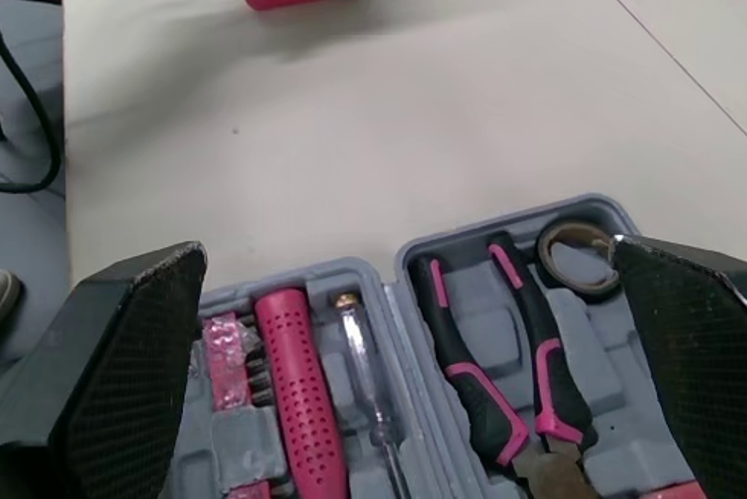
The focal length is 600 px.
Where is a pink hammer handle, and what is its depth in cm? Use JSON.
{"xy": [313, 440], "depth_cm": 24.3}
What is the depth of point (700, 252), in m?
0.084
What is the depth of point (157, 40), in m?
0.432
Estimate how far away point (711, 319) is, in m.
0.075
